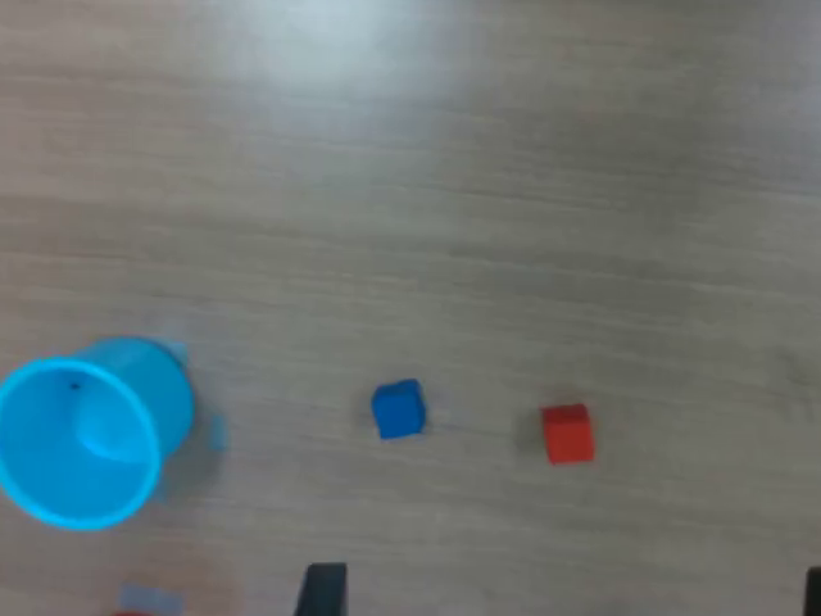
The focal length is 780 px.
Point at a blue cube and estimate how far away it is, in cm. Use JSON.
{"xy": [399, 411], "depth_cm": 45.6}
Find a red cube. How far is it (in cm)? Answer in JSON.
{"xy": [568, 431], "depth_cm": 44.8}
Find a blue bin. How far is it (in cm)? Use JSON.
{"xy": [82, 429], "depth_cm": 49.9}
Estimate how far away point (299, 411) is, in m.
0.49
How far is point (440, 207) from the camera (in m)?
0.45
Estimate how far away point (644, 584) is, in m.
0.49
